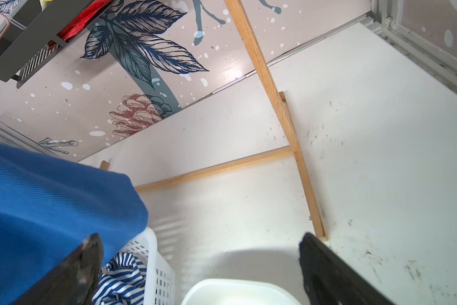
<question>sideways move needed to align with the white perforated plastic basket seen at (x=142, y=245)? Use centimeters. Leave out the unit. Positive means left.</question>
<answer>+9.1</answer>
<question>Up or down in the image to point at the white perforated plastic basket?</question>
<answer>down</answer>
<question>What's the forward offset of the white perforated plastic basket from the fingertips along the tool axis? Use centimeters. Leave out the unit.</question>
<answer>14.1</answer>
